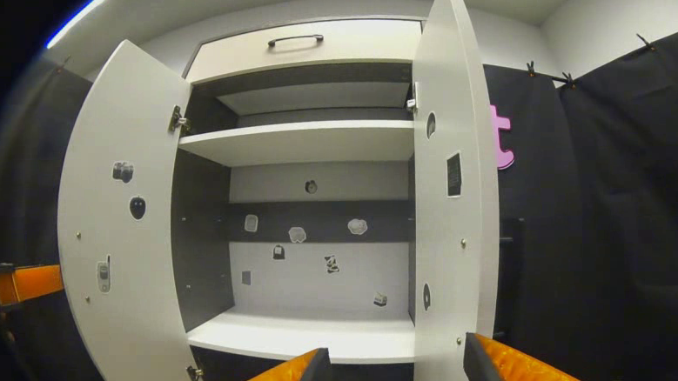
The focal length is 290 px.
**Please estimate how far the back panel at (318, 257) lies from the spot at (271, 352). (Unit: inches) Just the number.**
13.5

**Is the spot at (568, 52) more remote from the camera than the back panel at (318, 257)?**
Yes.

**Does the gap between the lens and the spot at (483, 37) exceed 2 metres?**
No.

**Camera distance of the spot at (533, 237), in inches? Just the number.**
32.1

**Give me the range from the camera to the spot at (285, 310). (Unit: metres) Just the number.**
0.713

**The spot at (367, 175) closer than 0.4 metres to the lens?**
No.

